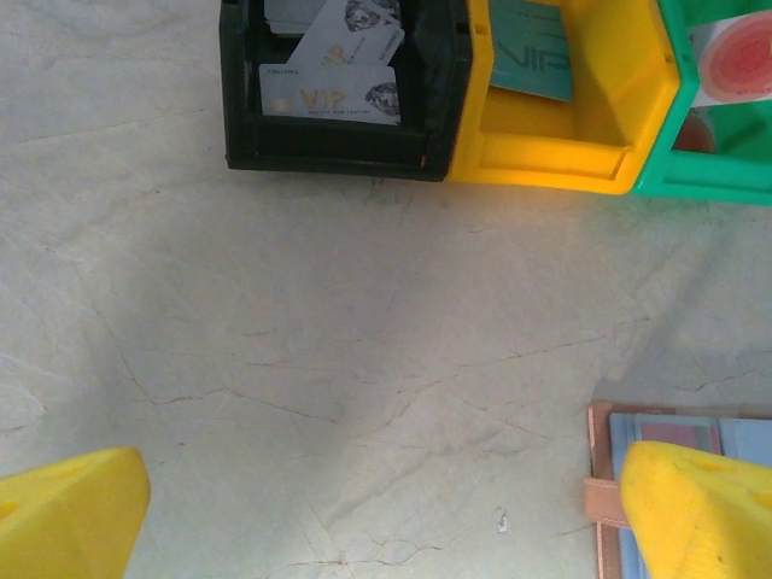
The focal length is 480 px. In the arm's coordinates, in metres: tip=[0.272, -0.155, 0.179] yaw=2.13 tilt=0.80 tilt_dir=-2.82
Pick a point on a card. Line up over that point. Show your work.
Card: at (352, 33)
Going straight down, the gripper lands at: (306, 456)
Offset right in the picture ≈ 0.016 m
Offset up in the picture ≈ 0.257 m
Picture right, in the arm's axes = (cos(yaw), sin(yaw)) = (cos(2.13), sin(2.13)) = (-0.531, 0.848)
Picture up, in the arm's axes = (-sin(yaw), cos(yaw)) = (-0.848, -0.531)
Move = offset right × picture right + offset up × picture up = 0.016 × (-0.531, 0.848) + 0.257 × (-0.848, -0.531) = (-0.226, -0.123) m
Target = tip + move = (0.272, -0.155) + (-0.226, -0.123) = (0.046, -0.278) m
Distance to move = √((-0.226)² + (-0.123)²) = 0.257 m
Lined up to begin with (within 0.02 m)? 0.257 ≥ 0.02, so no
